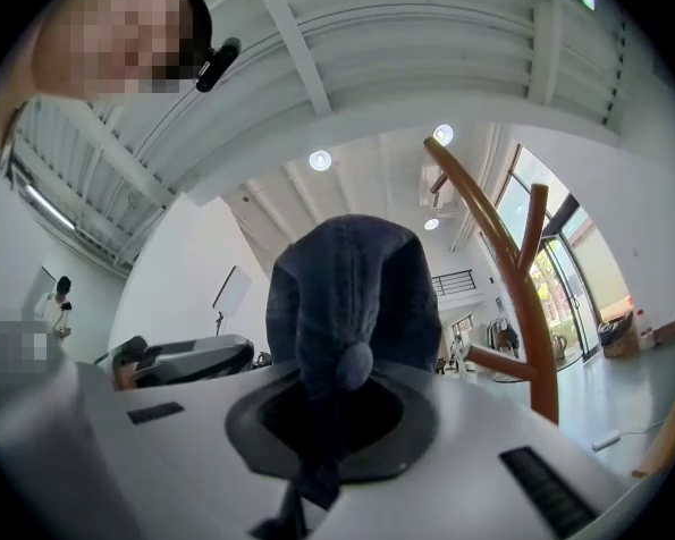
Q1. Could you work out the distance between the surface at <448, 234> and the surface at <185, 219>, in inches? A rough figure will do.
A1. 311

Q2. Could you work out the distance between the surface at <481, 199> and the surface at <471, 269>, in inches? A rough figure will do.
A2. 290

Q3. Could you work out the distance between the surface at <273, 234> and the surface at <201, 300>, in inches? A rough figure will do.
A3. 236

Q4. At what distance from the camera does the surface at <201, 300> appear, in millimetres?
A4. 2001

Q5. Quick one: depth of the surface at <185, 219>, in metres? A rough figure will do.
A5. 1.40

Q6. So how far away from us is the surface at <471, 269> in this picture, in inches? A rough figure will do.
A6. 224

